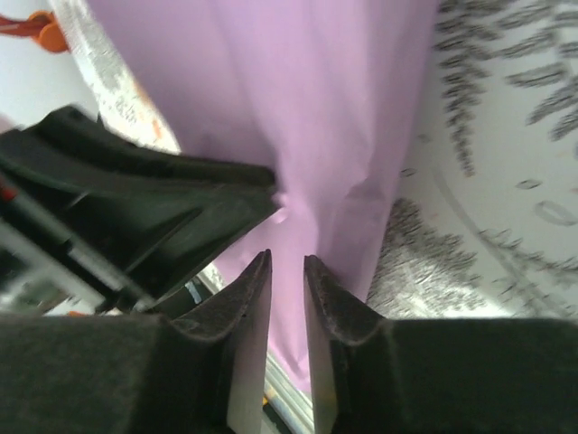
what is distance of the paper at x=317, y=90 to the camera 13.1 cm
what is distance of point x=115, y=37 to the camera 19.3 cm
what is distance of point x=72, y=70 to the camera 61.9 cm
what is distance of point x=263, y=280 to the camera 11.3 cm
